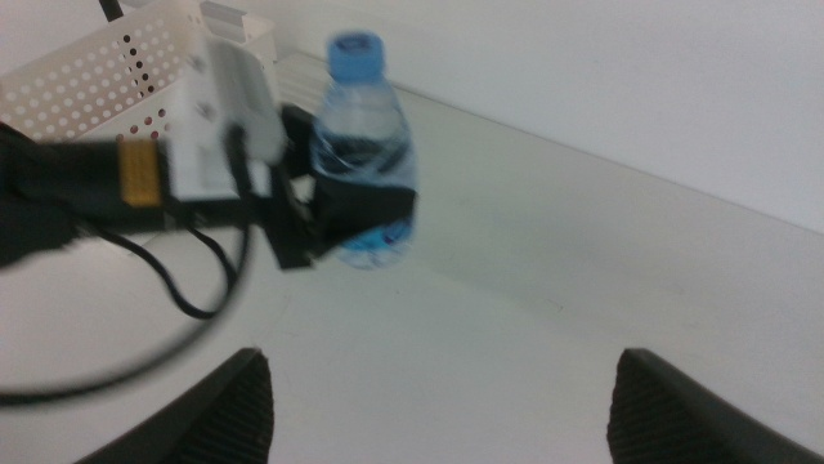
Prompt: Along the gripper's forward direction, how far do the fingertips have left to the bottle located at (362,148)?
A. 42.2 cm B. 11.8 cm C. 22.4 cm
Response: C

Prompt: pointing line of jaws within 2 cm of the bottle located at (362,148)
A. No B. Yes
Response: A

